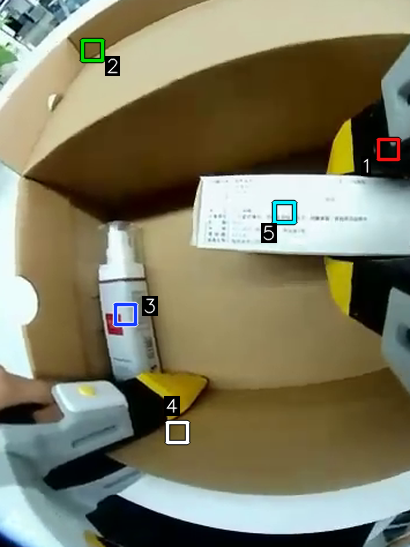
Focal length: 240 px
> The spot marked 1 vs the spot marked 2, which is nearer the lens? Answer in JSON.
{"estimate": "spot marked 1"}
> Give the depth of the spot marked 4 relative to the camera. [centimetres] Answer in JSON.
{"estimate_cm": 11.0}
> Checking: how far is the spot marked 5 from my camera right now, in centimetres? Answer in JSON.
{"estimate_cm": 8.2}
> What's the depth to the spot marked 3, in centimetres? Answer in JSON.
{"estimate_cm": 15.6}
